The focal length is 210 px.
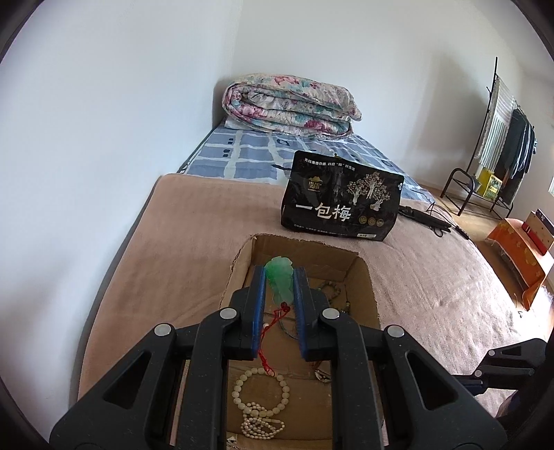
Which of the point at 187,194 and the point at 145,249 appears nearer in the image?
the point at 145,249

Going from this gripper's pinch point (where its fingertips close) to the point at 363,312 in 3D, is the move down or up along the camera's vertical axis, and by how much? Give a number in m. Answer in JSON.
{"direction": "down", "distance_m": 0.086}

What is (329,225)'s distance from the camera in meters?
0.407

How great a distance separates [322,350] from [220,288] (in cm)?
24.2

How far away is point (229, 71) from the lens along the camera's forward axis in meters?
1.127

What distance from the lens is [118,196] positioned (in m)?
0.291

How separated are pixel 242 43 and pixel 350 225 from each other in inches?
57.07

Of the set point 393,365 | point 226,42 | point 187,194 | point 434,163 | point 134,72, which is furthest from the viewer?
point 434,163

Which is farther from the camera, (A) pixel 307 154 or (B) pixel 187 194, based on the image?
(B) pixel 187 194

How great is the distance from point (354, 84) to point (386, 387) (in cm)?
175.3

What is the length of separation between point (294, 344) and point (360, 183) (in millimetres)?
301

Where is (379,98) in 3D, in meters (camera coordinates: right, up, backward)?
(0.820, 0.965, -1.387)

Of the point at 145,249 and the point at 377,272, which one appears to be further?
the point at 377,272

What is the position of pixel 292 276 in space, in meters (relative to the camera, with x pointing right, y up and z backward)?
(0.008, -0.033, -0.118)

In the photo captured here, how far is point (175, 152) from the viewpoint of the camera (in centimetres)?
55.3

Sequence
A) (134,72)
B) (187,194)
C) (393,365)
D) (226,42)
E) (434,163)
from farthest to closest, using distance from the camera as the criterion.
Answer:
(434,163) → (226,42) → (187,194) → (134,72) → (393,365)

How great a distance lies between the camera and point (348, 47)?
1137mm

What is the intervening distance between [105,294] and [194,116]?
0.649m

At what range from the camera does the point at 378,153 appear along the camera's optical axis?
3.876 feet

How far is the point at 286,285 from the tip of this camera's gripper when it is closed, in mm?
16

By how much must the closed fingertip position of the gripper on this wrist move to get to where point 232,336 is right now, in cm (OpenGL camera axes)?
(-1.7, -1.0, 5.9)

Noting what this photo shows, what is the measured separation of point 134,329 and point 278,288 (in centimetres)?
22.2

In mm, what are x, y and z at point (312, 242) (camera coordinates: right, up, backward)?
(48, -34, -298)

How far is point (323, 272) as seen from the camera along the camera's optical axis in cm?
31.7

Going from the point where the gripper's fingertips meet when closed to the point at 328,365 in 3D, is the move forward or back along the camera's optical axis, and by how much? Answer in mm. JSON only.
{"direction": "forward", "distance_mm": 68}

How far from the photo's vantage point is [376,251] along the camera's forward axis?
15.89 inches

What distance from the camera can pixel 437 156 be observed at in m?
1.696
